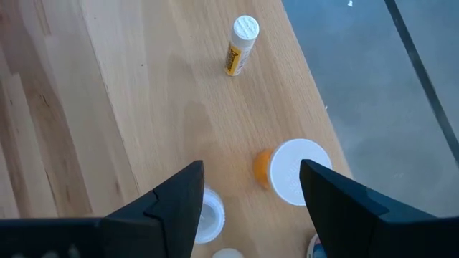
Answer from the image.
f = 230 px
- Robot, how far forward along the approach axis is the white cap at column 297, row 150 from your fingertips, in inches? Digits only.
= 2.0
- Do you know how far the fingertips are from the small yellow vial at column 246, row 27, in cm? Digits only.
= 10.2
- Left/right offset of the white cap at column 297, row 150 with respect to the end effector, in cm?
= right: 3.4
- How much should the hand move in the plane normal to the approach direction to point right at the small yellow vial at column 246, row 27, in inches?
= left: 0.1 / up: 2.6
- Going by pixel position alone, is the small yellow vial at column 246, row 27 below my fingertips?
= no
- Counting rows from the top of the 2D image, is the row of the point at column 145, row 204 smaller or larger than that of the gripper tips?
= larger
